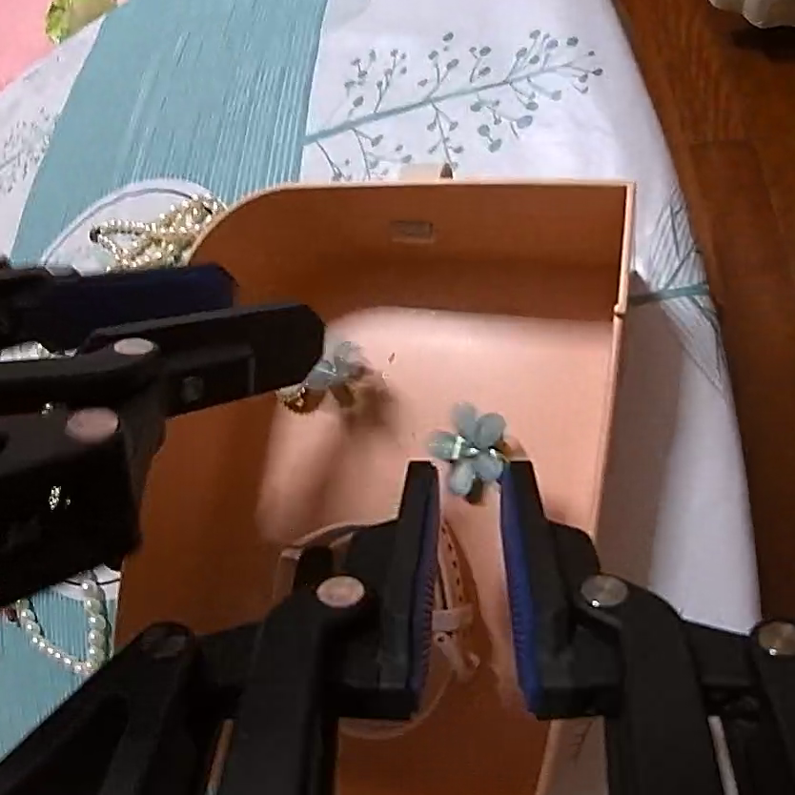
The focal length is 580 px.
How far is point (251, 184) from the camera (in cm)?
23.7
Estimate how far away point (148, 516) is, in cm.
14.8
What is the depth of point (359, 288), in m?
0.20
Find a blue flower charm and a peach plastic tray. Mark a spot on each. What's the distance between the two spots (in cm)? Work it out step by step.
Blue flower charm: at (473, 446), depth ~ 16.5 cm
Peach plastic tray: at (473, 292), depth ~ 18.5 cm
Offset in the image plane ~ 4.5 cm
Depth offset = 18.5 - 16.5 = 2.0 cm
Straight-line distance = sqrt(offset in the image plane**2 + depth offset**2) = sqrt(4.5**2 + 2.0**2) = 4.9 cm
